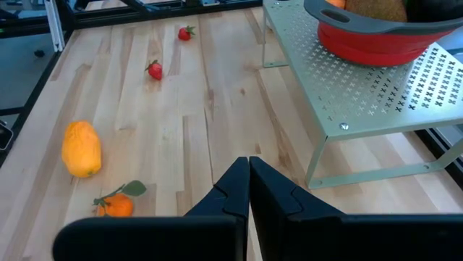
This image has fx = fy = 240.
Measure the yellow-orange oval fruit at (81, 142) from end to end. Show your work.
Physical span: about 9.5 cm
Opposite edges: (81, 121), (81, 177)
Apparent span = 177 - 121 = 56 px
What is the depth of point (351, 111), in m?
0.269
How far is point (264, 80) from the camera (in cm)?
51.0
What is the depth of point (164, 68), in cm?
55.5
